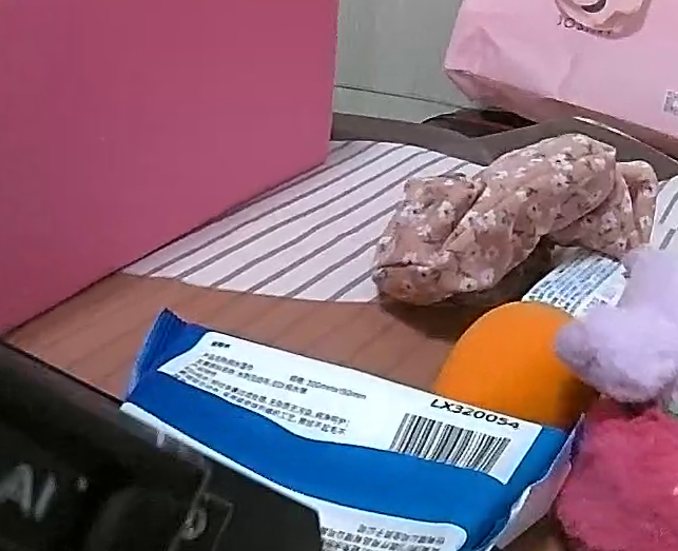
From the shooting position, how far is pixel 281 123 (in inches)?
13.68

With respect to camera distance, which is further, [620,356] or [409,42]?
[409,42]

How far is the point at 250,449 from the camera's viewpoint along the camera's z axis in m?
0.15

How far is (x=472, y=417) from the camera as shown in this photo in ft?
0.49

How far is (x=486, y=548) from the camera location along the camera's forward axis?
12.8 cm

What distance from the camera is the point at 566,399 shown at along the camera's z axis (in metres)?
0.19

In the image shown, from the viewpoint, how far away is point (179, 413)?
0.550 feet

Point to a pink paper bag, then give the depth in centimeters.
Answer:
(595, 23), 84.6 centimeters

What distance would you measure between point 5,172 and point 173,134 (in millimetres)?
77

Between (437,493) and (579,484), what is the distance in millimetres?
44

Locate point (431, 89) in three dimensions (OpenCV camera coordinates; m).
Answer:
(0.132, -0.268, 1.102)

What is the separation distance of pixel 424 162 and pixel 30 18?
23.3 cm

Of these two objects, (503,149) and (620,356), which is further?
(503,149)

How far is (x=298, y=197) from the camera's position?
0.35 metres

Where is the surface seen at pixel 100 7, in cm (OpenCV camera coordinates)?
(-7.4, -8.7, 23.3)

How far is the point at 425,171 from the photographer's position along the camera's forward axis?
387mm

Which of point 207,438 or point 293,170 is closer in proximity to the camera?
point 207,438

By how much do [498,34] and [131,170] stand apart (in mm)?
723
